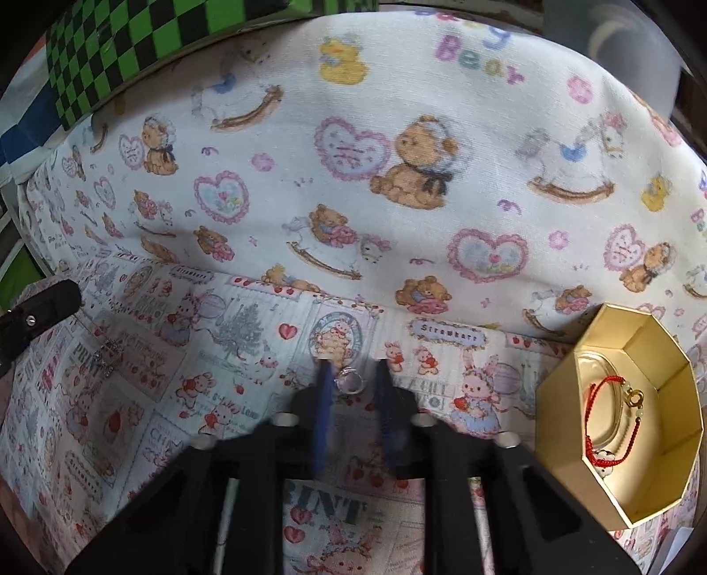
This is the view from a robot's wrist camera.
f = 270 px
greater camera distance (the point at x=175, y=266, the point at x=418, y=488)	the point at x=175, y=266
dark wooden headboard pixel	dark wooden headboard not found
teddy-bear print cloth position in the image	x=398, y=177
